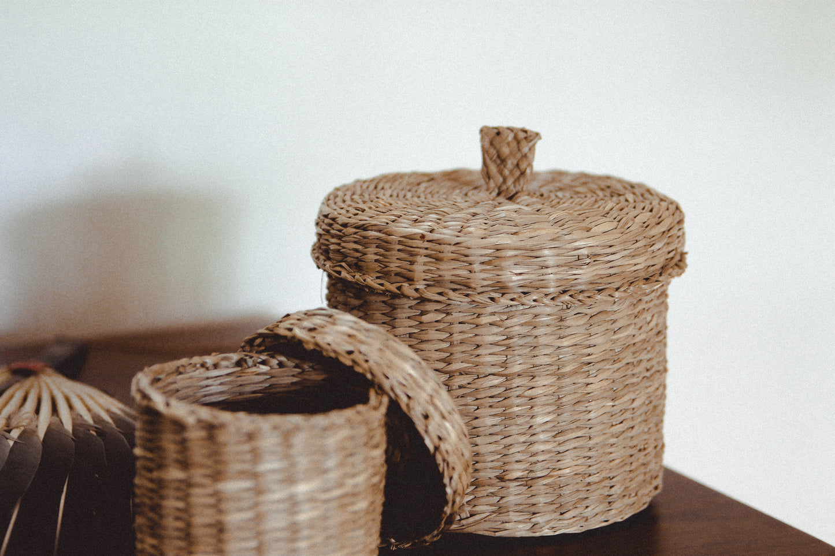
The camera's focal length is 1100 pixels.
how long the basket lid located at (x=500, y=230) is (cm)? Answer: ~17 centimetres
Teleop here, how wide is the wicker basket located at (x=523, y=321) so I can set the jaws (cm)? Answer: ~19 centimetres
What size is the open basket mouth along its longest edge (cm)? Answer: ~11 centimetres
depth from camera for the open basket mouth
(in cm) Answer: ~51 centimetres
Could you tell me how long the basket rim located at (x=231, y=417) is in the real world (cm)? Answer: ~10 centimetres
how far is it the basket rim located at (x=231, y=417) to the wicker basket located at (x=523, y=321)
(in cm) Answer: ~15 centimetres
